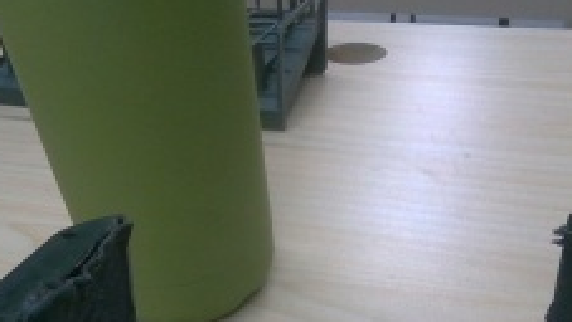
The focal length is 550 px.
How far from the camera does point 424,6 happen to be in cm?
158.7

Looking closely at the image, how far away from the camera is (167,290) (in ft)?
0.607

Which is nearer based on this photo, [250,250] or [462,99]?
[250,250]

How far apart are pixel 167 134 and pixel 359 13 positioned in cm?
172.5

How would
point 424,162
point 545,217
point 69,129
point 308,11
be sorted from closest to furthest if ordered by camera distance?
point 69,129 < point 545,217 < point 424,162 < point 308,11

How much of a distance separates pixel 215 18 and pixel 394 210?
0.441 feet

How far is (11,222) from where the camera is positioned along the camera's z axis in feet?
0.862

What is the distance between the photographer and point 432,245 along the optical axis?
0.228 metres

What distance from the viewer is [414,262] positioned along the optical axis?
21.9cm

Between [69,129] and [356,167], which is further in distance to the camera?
[356,167]

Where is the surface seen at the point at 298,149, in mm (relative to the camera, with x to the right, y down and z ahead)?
(7, -6, 307)

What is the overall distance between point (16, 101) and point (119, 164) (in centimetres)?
26.7

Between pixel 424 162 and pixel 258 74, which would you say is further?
pixel 258 74

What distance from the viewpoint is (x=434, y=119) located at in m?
0.330

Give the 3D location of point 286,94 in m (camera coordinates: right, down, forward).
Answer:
(0.000, -0.039, 0.327)

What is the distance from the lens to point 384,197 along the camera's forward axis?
0.857ft

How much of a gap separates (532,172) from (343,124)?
0.110 m

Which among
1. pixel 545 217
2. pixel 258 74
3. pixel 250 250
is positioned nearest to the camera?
pixel 250 250

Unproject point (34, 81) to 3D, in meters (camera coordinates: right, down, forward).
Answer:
(-0.070, -0.022, 0.155)

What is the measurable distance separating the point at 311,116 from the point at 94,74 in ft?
0.676

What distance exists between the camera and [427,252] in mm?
224

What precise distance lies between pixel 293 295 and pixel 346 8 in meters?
1.560

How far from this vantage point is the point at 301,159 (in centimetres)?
29.8
